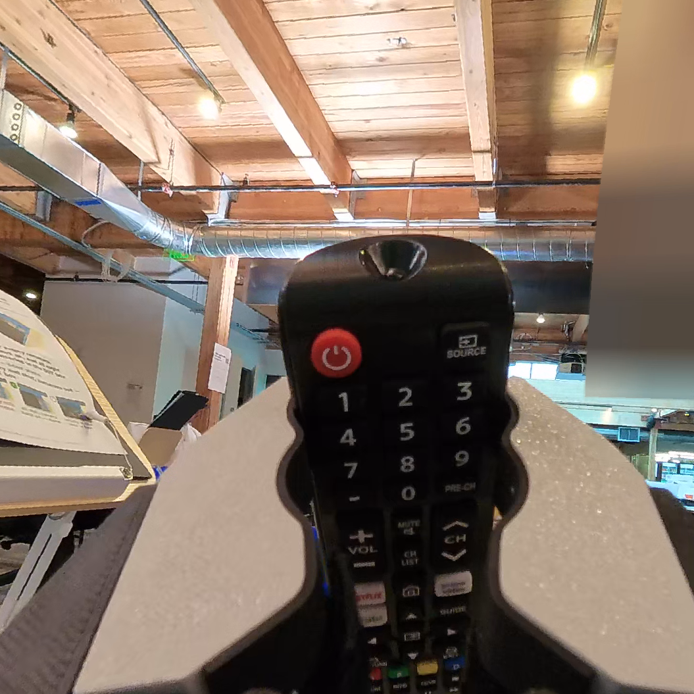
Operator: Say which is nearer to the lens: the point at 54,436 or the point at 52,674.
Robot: the point at 52,674
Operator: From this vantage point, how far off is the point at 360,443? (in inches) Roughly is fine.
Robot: roughly 5 in
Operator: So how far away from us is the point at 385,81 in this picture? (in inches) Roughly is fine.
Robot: roughly 148 in
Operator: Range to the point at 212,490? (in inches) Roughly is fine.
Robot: roughly 4 in
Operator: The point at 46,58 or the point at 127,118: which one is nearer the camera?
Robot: the point at 46,58
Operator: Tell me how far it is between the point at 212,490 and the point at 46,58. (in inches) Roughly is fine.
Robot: roughly 163 in
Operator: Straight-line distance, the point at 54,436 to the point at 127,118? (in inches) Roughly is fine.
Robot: roughly 165 in
